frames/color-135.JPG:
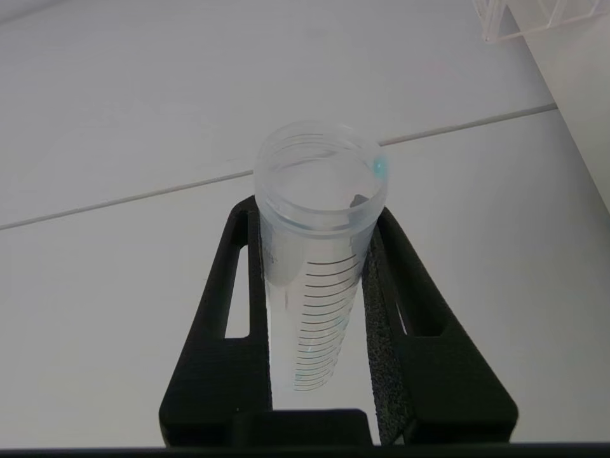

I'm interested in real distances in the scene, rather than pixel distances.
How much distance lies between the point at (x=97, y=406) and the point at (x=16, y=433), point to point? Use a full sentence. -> From the point at (x=97, y=406) to the point at (x=16, y=433) it is 10.4 cm.
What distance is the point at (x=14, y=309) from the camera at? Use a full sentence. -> Seen from the camera, the point at (x=14, y=309) lies at a depth of 44.5 cm.
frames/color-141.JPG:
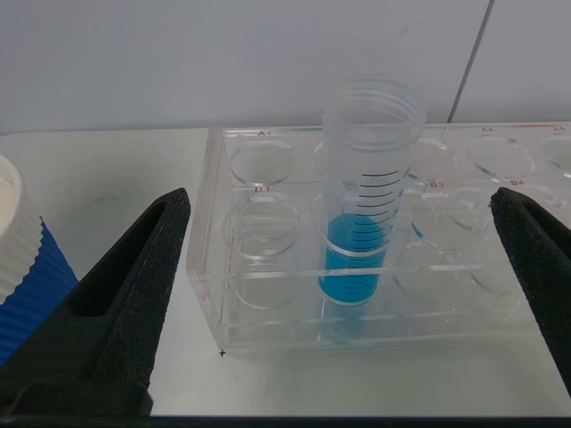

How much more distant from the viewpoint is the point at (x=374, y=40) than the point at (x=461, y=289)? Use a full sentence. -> The point at (x=374, y=40) is more remote from the camera than the point at (x=461, y=289) by 4.8 cm.
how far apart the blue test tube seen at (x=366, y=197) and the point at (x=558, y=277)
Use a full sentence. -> The straight-line distance between the blue test tube seen at (x=366, y=197) and the point at (x=558, y=277) is 6.0 cm.
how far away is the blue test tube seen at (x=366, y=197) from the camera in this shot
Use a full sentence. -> The camera sees the blue test tube seen at (x=366, y=197) at a depth of 12.7 cm.
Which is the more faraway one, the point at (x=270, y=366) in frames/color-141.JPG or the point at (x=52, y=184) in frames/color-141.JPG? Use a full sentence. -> Comparing the point at (x=270, y=366) in frames/color-141.JPG with the point at (x=52, y=184) in frames/color-141.JPG, the object at greater depth is the point at (x=52, y=184) in frames/color-141.JPG.
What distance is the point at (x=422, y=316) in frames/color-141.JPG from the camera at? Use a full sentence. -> The camera is separated from the point at (x=422, y=316) in frames/color-141.JPG by 20.9 cm.
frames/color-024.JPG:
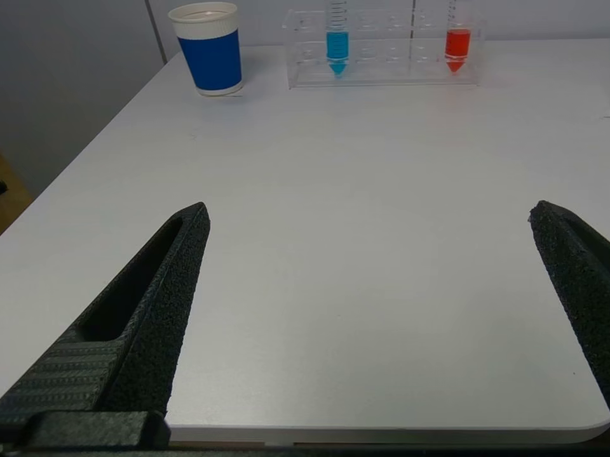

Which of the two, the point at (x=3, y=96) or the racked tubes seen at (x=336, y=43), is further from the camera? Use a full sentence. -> Comparing the racked tubes seen at (x=336, y=43) and the point at (x=3, y=96), the more distant object is the point at (x=3, y=96).
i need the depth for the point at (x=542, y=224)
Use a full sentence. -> Relative to the camera, the point at (x=542, y=224) sits at a depth of 10.9 cm.
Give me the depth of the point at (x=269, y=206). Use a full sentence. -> Seen from the camera, the point at (x=269, y=206) lies at a depth of 35.0 cm.
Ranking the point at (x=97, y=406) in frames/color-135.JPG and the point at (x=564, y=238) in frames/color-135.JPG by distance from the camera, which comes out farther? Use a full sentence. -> Between the point at (x=564, y=238) in frames/color-135.JPG and the point at (x=97, y=406) in frames/color-135.JPG, the one that lies farther from the camera is the point at (x=97, y=406) in frames/color-135.JPG.
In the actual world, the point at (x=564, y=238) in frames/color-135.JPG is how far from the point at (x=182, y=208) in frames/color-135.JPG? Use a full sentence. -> The point at (x=564, y=238) in frames/color-135.JPG and the point at (x=182, y=208) in frames/color-135.JPG are 35.0 cm apart.
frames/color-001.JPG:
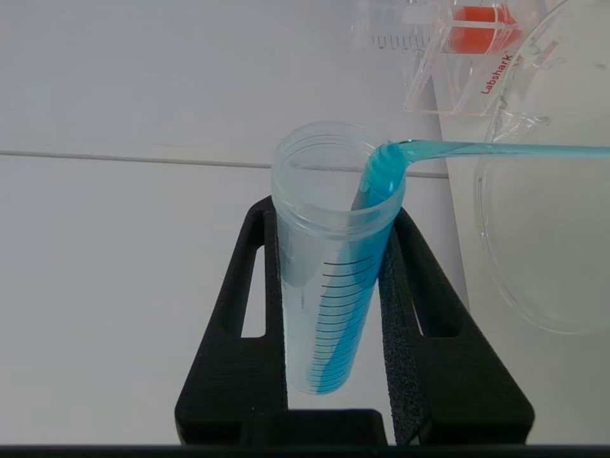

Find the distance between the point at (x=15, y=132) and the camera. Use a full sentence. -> The point at (x=15, y=132) has a depth from the camera of 43.0 cm.
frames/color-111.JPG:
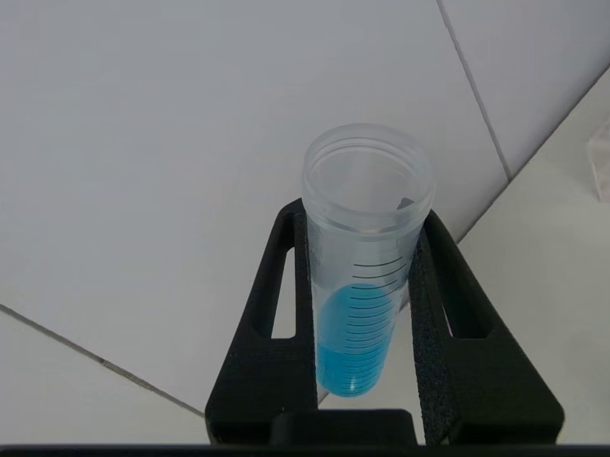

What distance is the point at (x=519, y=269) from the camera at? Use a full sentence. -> In camera coordinates, the point at (x=519, y=269) has a depth of 39.7 cm.
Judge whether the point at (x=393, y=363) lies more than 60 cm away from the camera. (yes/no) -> no
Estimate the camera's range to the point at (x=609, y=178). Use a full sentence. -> The point at (x=609, y=178) lies at roughly 34.9 cm from the camera.
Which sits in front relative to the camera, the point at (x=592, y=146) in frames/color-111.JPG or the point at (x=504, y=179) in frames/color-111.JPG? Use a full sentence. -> Of the point at (x=592, y=146) in frames/color-111.JPG and the point at (x=504, y=179) in frames/color-111.JPG, the one in front from the camera's view is the point at (x=592, y=146) in frames/color-111.JPG.
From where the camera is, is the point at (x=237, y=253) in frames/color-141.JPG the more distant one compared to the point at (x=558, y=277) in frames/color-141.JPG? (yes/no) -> yes
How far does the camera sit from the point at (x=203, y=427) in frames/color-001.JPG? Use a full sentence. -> The distance from the camera to the point at (x=203, y=427) in frames/color-001.JPG is 6.5 cm.
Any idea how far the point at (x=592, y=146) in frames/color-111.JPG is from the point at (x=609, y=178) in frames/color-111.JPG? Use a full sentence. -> The Euclidean distance from the point at (x=592, y=146) in frames/color-111.JPG to the point at (x=609, y=178) in frames/color-111.JPG measures 3.6 cm.
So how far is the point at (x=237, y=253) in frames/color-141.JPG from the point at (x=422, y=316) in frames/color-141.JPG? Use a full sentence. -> The point at (x=422, y=316) in frames/color-141.JPG lies at a distance from the point at (x=237, y=253) in frames/color-141.JPG of about 11.1 cm.
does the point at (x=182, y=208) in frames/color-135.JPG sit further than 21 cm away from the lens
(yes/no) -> yes
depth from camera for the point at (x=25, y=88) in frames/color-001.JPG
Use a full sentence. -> In camera coordinates, the point at (x=25, y=88) in frames/color-001.JPG has a depth of 45.3 cm.
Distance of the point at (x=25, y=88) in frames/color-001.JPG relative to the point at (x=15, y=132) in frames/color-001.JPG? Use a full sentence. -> From the point at (x=15, y=132) in frames/color-001.JPG to the point at (x=25, y=88) in frames/color-001.JPG it is 6.1 cm.
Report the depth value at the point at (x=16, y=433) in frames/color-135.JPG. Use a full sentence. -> The point at (x=16, y=433) in frames/color-135.JPG has a depth from the camera of 39.9 cm.
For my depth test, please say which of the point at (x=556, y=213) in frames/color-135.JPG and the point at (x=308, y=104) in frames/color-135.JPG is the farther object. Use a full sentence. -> Looking at the point at (x=556, y=213) in frames/color-135.JPG and the point at (x=308, y=104) in frames/color-135.JPG, the one further back is the point at (x=308, y=104) in frames/color-135.JPG.
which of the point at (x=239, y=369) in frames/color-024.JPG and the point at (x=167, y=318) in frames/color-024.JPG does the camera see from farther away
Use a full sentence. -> Between the point at (x=239, y=369) in frames/color-024.JPG and the point at (x=167, y=318) in frames/color-024.JPG, the more distant from the lens is the point at (x=239, y=369) in frames/color-024.JPG.
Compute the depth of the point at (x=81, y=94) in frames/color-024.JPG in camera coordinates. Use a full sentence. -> The point at (x=81, y=94) in frames/color-024.JPG appears at a camera distance of 81.3 cm.
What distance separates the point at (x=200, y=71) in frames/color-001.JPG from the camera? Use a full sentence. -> The camera is separated from the point at (x=200, y=71) in frames/color-001.JPG by 47.3 cm.
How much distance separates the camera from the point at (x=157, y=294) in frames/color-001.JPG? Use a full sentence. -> The estimated depth of the point at (x=157, y=294) in frames/color-001.JPG from the camera is 36.8 cm.
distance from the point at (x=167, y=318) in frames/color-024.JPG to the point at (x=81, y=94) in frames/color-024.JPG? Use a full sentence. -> From the point at (x=167, y=318) in frames/color-024.JPG to the point at (x=81, y=94) in frames/color-024.JPG it is 86.7 cm.
